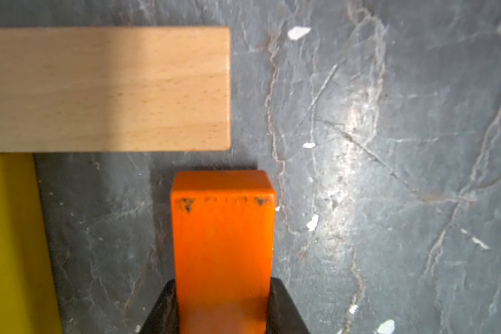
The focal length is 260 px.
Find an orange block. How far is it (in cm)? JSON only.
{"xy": [221, 202], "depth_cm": 7.1}
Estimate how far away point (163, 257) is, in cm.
9.5
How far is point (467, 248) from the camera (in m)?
0.10
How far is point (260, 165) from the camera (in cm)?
8.7
